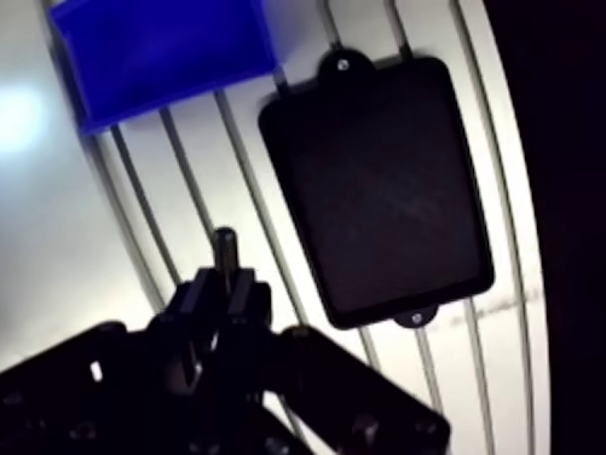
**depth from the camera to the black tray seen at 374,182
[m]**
0.363

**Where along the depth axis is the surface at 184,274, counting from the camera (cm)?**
41.3

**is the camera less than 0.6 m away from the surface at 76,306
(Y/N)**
Y

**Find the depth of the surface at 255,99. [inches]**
14.1

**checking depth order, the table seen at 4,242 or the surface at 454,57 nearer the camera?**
surface at 454,57

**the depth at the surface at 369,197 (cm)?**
36.7

